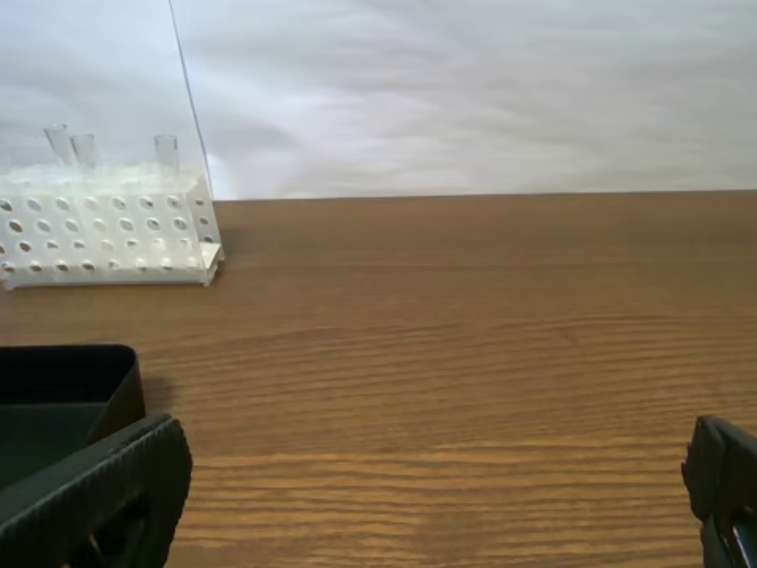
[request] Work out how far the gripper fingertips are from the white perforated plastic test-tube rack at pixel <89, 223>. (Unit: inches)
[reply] 17.4 inches from the fingertips.
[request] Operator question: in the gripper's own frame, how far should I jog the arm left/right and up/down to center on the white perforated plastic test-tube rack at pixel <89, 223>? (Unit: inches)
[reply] Move the gripper 11.5 inches left and 3.1 inches down.
